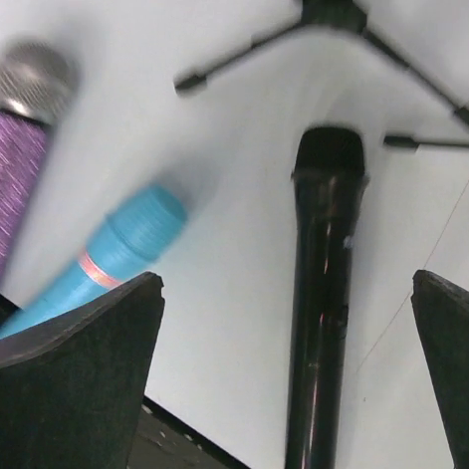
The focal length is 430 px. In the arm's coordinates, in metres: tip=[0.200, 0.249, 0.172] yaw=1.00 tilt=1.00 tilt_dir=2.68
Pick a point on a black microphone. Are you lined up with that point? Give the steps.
Black microphone: pixel (330, 179)
Going straight down, the gripper lands at: (318, 280)
Gap right in the image: about 0.009 m
Gap up in the image: about 0.059 m
Image right, in the arm's axes = (cos(yaw), sin(yaw)) = (cos(1.00), sin(1.00)) = (0.540, 0.841)
Image up, in the arm's axes = (-sin(yaw), cos(yaw)) = (-0.841, 0.540)
Move = gap right * image right + gap up * image up = 0.009 * (0.540, 0.841) + 0.059 * (-0.841, 0.540) = (-0.045, 0.039) m
Target = tip + move = (0.200, 0.249) + (-0.045, 0.039) = (0.155, 0.288) m
Distance to move = sqrt((-0.045)^2 + 0.039^2) = 0.060 m
Lined up (within 0.02 m)? 0.060 >= 0.02, so no
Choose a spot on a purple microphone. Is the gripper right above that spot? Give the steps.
Purple microphone: pixel (34, 73)
Going straight down, the gripper lands at: (318, 280)
Gap right in the image: about -0.188 m
Gap up in the image: about 0.138 m
Image right, in the arm's axes = (cos(yaw), sin(yaw)) = (cos(1.00), sin(1.00)) = (0.540, 0.841)
Image up, in the arm's axes = (-sin(yaw), cos(yaw)) = (-0.841, 0.540)
Move = gap right * image right + gap up * image up = -0.188 * (0.540, 0.841) + 0.138 * (-0.841, 0.540) = (-0.218, -0.084) m
Target = tip + move = (0.200, 0.249) + (-0.218, -0.084) = (-0.018, 0.165) m
Distance to move = sqrt((-0.218)^2 + (-0.084)^2) = 0.234 m
Lined up (within 0.02 m)? 0.234 >= 0.02, so no
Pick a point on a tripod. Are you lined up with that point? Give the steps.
Tripod: pixel (333, 11)
Going straight down, the gripper lands at: (318, 280)
Gap right in the image: about 0.012 m
Gap up in the image: about 0.168 m
Image right, in the arm's axes = (cos(yaw), sin(yaw)) = (cos(1.00), sin(1.00)) = (0.540, 0.841)
Image up, in the arm's axes = (-sin(yaw), cos(yaw)) = (-0.841, 0.540)
Move = gap right * image right + gap up * image up = 0.012 * (0.540, 0.841) + 0.168 * (-0.841, 0.540) = (-0.135, 0.101) m
Target = tip + move = (0.200, 0.249) + (-0.135, 0.101) = (0.065, 0.350) m
Distance to move = sqrt((-0.135)^2 + 0.101^2) = 0.169 m
Lined up (within 0.02 m)? 0.169 >= 0.02, so no
